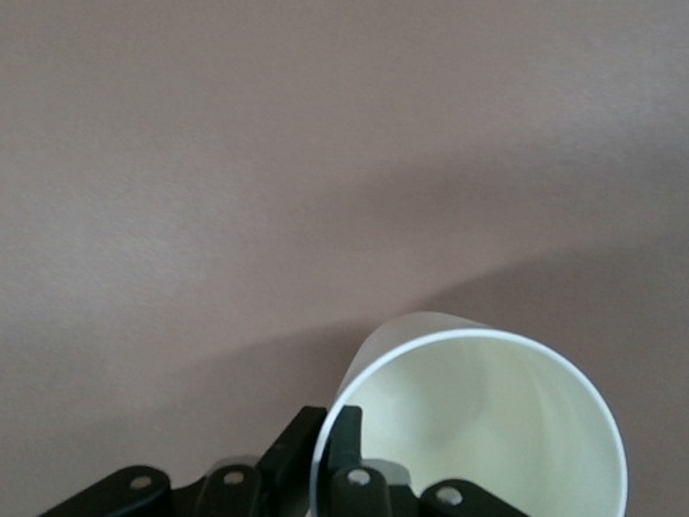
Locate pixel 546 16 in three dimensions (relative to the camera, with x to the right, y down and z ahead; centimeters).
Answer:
(9.2, -11.1, 24.3)

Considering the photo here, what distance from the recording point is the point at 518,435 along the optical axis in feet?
0.62

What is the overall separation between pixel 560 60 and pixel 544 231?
7.9cm

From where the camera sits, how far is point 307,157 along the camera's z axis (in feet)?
0.81

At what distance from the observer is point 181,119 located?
0.804 ft

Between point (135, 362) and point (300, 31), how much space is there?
0.17 metres

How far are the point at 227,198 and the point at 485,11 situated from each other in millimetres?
144

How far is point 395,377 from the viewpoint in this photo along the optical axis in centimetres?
21.5

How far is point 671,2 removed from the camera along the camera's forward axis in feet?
0.80

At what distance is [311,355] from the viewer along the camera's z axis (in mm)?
253

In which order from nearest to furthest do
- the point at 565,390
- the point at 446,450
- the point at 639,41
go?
1. the point at 565,390
2. the point at 446,450
3. the point at 639,41

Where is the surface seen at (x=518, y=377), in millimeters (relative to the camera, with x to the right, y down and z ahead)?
(63, 43, 196)

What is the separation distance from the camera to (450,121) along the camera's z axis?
0.25 meters

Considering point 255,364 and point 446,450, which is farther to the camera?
point 255,364

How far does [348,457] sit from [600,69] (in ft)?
0.69

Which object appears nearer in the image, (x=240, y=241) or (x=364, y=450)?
(x=364, y=450)

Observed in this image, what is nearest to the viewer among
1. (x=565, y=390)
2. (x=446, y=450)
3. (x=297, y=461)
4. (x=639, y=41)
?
(x=297, y=461)

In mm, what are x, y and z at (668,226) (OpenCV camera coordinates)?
(152, -15, 249)

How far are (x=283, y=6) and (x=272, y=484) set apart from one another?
204 millimetres

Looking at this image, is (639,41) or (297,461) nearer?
(297,461)

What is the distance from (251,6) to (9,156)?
0.421 feet

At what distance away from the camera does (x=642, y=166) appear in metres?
0.25

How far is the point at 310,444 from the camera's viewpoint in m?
0.15
